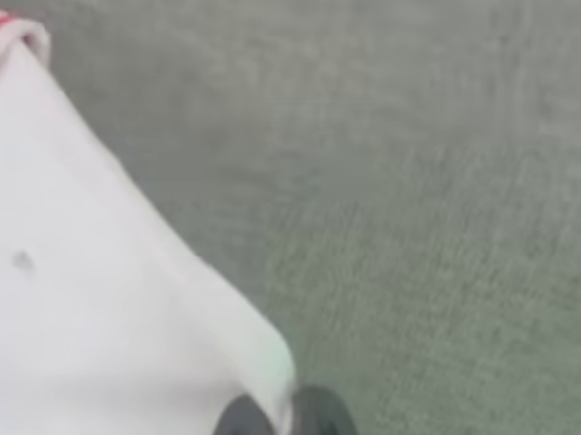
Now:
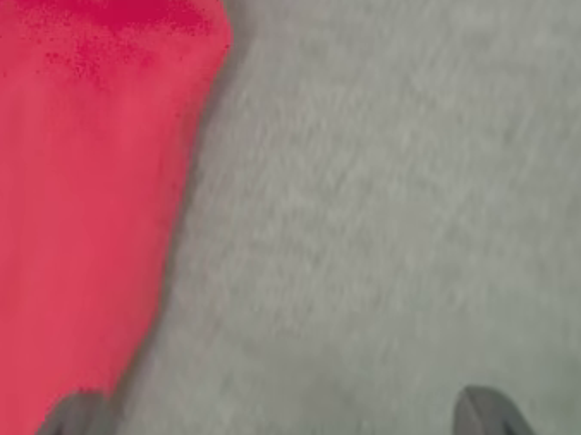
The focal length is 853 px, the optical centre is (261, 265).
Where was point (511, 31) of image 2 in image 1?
[230, 113]
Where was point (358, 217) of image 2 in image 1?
hidden
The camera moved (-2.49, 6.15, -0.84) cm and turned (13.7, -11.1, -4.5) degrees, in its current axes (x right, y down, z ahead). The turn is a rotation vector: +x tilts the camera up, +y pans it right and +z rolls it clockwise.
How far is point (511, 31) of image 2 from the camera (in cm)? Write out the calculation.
Match in image 1: (230, 113)
Lens distortion: small
Without the rotation = (230, 113) rotated by (-13.7, 11.1, 4.5) degrees = (400, 323)
Parallax in y = 323 - 31 = 292 px
Pixels from centre = 323 - 265 = 58 px
Depth = (focal length * move down - pixels from centre * move ahead) / parallax = (853 * 6.15 - 58 * (-0.84)) / 292 = (5245.95 - (-48.72)) / 292 = 5294.67 / 292 = 18.1 cm
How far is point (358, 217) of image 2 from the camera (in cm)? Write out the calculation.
Match in image 1: hidden, so can't triangulate
Depth ≈ 17.4 cm
